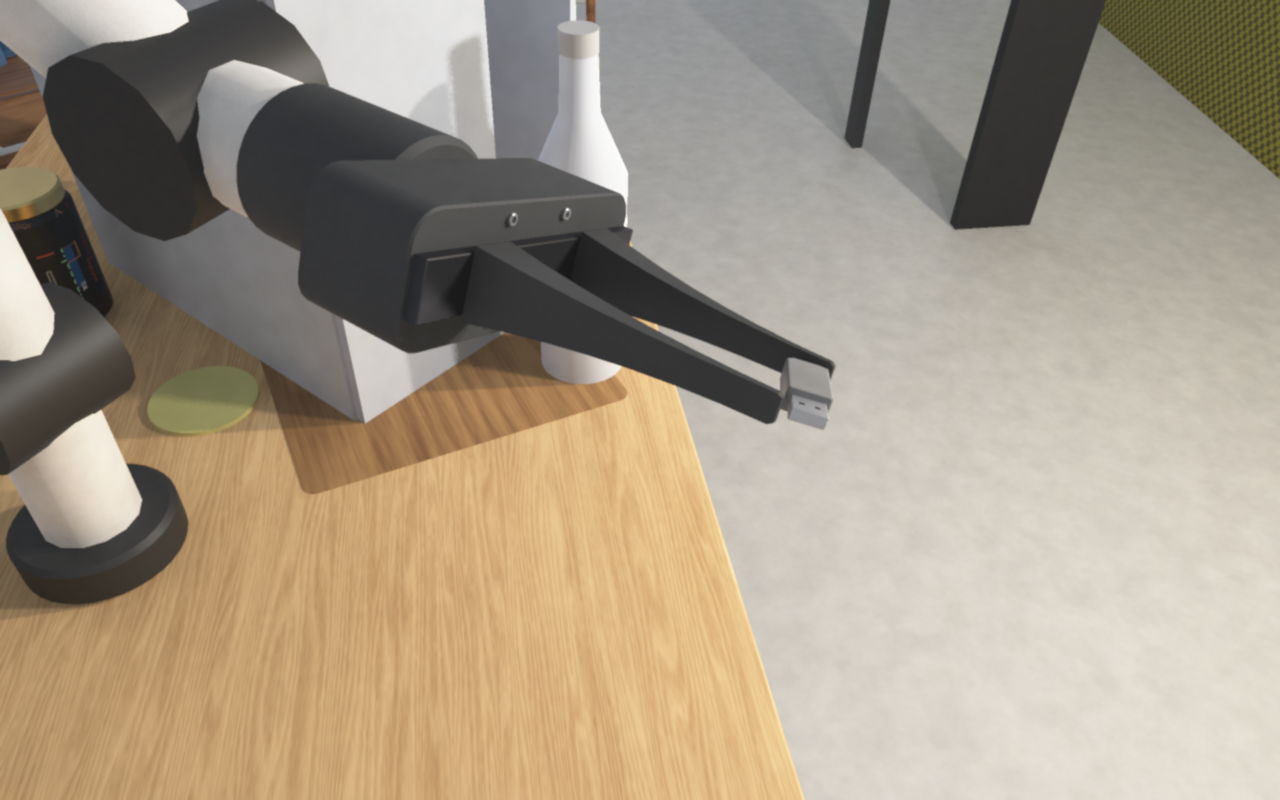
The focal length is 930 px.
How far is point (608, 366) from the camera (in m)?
0.83
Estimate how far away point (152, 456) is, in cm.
75.1
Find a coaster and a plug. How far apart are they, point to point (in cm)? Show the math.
Coaster: pixel (203, 401), depth ≈ 79.8 cm
Plug: pixel (806, 393), depth ≈ 30.2 cm
Offset across the image ≈ 42.8 cm
Depth offset = 79.8 − 30.2 = 49.6 cm
Straight-line distance = √(offset across the image² + depth offset²) = √(42.8² + 49.6²) = 65.5 cm
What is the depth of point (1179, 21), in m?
3.75
